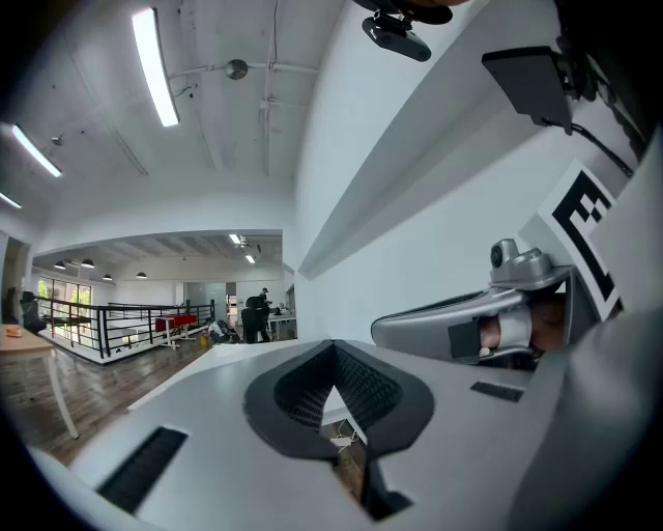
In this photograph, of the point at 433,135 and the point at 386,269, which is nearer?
the point at 433,135

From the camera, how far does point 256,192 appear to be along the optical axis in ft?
7.232

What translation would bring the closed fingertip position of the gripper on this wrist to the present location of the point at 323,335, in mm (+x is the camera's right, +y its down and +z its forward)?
(-92, 682, 1442)

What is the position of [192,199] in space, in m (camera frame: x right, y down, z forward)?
(-2.171, -1.021, 1.853)

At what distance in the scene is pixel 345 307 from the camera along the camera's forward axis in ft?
3.364

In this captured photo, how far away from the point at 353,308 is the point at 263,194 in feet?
7.403

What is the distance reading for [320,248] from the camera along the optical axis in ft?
4.053

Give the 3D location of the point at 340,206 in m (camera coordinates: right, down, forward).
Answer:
(0.038, -0.258, 0.668)

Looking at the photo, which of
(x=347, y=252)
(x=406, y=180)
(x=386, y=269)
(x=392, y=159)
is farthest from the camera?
(x=347, y=252)

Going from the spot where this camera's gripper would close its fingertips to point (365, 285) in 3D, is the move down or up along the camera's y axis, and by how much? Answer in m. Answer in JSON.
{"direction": "down", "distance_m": 0.052}

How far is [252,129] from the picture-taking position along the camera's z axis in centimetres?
159.6

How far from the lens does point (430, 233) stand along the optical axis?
0.423m

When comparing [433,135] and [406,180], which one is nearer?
[433,135]

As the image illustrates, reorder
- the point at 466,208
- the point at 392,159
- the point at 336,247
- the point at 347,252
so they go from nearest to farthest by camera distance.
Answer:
the point at 466,208, the point at 392,159, the point at 347,252, the point at 336,247

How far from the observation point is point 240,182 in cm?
214.9

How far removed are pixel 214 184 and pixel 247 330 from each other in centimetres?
235.7

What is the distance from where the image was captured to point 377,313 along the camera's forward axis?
2.275ft

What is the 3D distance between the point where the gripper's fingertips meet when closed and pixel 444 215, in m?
0.448

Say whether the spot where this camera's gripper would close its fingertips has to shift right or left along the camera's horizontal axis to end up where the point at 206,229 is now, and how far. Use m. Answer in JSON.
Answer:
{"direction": "left", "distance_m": 1.801}

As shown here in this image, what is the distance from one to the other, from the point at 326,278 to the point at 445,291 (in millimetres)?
1080

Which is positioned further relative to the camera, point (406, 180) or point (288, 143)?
point (288, 143)

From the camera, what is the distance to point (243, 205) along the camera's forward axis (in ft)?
6.917

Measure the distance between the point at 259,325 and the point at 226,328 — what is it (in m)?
2.038

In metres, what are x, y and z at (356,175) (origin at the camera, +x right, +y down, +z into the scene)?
(0.084, -0.298, 0.477)

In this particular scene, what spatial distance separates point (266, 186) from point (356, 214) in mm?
2184

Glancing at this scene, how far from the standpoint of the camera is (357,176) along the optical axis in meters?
0.483

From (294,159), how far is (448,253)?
248.2cm
